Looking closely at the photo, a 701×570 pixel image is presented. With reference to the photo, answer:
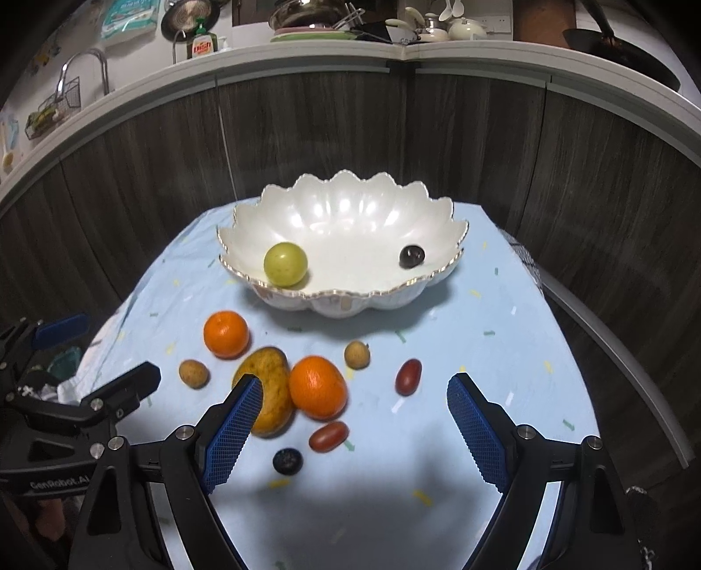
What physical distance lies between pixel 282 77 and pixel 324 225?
36.4 cm

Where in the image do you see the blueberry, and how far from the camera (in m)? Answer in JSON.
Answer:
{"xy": [288, 461], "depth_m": 0.157}

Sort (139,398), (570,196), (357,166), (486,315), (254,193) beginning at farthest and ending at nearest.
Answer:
(357,166)
(254,193)
(570,196)
(486,315)
(139,398)

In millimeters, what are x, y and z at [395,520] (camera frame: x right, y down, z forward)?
(27, 143, 132)

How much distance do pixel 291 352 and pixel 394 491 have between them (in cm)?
14.8

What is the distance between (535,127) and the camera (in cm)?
29.2

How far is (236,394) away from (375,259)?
26.3 centimetres

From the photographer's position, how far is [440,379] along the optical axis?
0.697ft

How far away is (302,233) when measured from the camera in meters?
0.377

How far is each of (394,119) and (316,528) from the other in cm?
76.1

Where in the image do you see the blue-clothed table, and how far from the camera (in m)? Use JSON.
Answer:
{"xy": [504, 307], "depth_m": 0.267}

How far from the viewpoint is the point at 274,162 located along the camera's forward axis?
523mm

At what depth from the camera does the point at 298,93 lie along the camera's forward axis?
0.437 metres

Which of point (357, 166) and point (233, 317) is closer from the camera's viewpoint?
point (233, 317)

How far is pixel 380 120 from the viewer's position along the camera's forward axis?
0.556 meters

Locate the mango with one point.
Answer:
[267,390]

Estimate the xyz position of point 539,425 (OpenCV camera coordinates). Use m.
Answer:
(0.153, 0.102, 0.167)

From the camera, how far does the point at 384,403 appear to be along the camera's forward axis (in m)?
0.200

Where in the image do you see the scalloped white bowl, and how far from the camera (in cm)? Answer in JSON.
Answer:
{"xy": [341, 210], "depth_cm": 39.5}

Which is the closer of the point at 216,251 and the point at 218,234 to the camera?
the point at 218,234

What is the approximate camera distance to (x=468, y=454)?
0.533 ft

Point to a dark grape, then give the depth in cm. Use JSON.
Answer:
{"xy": [412, 256], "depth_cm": 29.5}

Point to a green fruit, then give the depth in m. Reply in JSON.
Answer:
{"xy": [285, 264], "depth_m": 0.256}
